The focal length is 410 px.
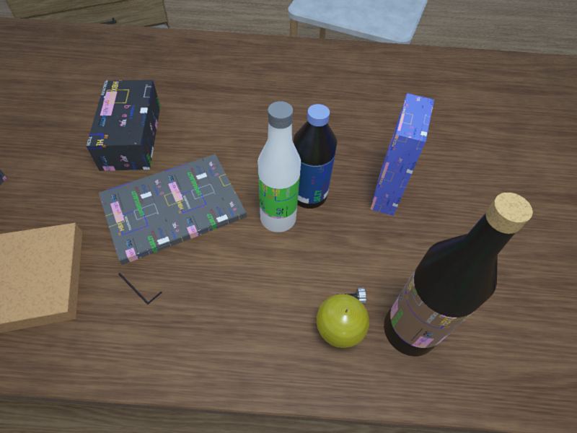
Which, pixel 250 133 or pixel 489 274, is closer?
pixel 489 274

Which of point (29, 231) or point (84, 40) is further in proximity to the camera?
point (84, 40)

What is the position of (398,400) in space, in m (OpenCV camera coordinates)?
(0.143, 0.238, 0.530)

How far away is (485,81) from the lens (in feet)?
2.962

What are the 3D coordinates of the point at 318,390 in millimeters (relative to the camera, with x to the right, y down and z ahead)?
(39, 227, 533)

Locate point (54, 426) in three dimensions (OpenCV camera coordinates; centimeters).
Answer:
(-62.1, 55.6, 108.5)

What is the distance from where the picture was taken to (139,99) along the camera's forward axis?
0.739m

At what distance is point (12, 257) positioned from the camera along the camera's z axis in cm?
59.4

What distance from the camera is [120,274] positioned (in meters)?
0.613

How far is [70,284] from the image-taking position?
1.886 feet

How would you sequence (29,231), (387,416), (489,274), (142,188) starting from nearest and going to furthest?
(489,274) < (387,416) < (29,231) < (142,188)

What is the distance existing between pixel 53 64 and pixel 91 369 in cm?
68.3

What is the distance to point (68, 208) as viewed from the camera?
679 mm

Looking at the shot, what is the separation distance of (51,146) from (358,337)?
2.102 ft

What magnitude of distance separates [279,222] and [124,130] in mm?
311

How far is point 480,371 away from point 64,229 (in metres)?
0.634

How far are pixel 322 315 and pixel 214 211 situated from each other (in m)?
0.253

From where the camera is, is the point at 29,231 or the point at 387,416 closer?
the point at 387,416

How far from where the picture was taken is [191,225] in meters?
0.652

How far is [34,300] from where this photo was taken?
0.558m

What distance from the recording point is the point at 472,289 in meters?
0.397

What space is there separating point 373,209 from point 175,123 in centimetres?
41.8

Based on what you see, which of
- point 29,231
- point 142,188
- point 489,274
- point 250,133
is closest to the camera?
point 489,274
